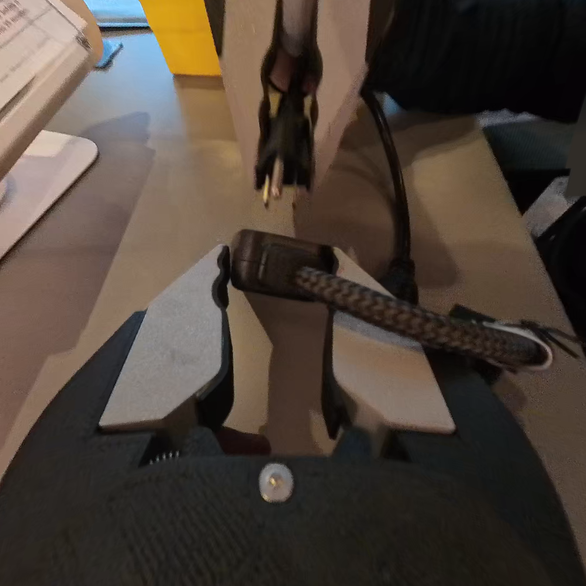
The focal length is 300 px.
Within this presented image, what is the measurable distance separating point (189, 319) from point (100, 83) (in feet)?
1.469

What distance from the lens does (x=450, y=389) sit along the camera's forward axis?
73mm

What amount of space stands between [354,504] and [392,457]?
2.0 cm

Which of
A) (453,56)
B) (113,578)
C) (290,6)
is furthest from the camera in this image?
(453,56)

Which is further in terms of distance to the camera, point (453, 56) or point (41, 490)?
point (453, 56)

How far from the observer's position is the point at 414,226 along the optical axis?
0.250 metres

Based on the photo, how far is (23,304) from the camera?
21.7cm

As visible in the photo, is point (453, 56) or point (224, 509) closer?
point (224, 509)

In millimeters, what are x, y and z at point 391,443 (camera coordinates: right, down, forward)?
(21, 31, 66)

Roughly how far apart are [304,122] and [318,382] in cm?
15.0

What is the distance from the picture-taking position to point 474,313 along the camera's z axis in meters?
0.201

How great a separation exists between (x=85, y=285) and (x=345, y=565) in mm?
250

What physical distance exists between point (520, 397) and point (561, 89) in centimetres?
31.9

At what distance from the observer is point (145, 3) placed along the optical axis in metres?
0.295

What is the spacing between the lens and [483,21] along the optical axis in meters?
0.262

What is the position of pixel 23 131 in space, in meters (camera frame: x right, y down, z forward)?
(-0.173, -0.104, 0.177)

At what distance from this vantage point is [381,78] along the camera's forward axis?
0.273 m

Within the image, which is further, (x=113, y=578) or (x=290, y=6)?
(x=290, y=6)

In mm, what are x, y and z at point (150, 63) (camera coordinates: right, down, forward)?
(-197, -318, 382)

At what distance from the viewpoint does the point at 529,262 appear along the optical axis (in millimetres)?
234

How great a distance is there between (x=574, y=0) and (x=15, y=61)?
1.531 feet

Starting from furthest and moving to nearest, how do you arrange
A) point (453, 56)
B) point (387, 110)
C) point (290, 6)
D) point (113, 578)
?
point (387, 110), point (453, 56), point (290, 6), point (113, 578)

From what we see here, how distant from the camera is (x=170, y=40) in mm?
327
